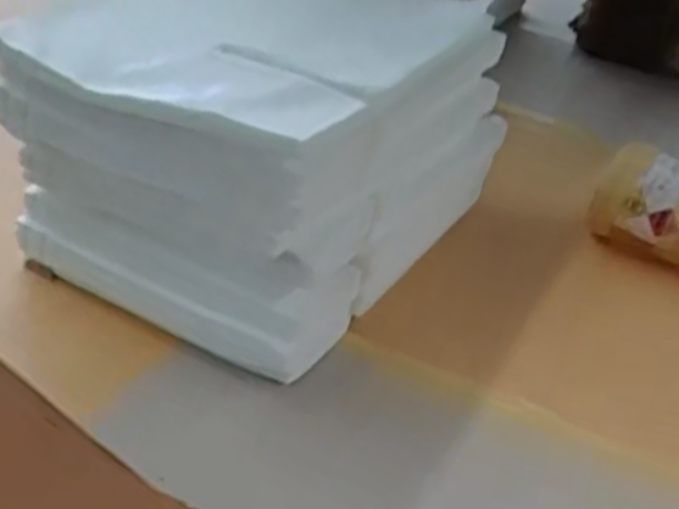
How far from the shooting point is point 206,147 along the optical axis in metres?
0.39

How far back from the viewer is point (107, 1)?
1.566ft

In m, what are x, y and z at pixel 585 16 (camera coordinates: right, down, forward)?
(0.237, -0.230, 0.865)

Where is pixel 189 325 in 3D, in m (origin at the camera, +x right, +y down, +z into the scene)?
(-0.074, 0.035, 0.451)

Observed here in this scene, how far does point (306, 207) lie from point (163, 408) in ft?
0.40

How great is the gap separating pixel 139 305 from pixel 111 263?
0.03 m

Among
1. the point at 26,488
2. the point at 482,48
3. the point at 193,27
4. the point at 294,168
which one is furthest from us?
the point at 482,48

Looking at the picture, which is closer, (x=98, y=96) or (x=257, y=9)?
(x=98, y=96)

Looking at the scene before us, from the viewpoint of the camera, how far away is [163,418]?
0.43 m

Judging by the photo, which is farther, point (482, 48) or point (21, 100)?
point (482, 48)

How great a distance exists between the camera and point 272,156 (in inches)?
14.77

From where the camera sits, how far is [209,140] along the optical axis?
389mm

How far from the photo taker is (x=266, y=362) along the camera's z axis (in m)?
0.43

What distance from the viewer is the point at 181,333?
45.9 centimetres

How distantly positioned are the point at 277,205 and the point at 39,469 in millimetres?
141

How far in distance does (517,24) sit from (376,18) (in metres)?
0.49

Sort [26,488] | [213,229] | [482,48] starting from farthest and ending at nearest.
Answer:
[482,48], [213,229], [26,488]

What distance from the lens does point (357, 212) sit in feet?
1.46

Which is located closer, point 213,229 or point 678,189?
point 213,229

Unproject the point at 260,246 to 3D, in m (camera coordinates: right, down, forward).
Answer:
(-0.036, -0.004, 0.410)

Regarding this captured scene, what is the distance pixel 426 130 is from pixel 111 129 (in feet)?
0.60

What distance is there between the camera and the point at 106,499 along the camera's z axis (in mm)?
343

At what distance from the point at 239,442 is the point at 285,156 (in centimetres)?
13.8
